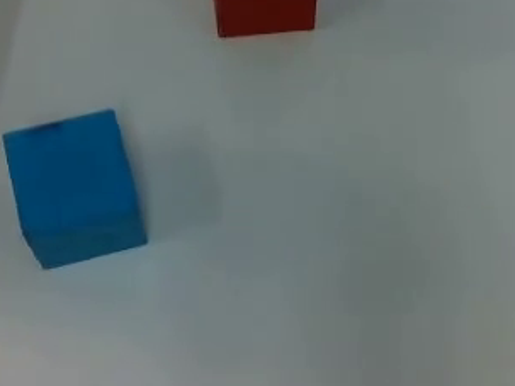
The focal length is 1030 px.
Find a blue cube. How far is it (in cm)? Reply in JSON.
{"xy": [70, 172], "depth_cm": 44.3}
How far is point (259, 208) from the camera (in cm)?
49.1
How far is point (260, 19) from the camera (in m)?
0.51
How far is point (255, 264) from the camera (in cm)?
48.1
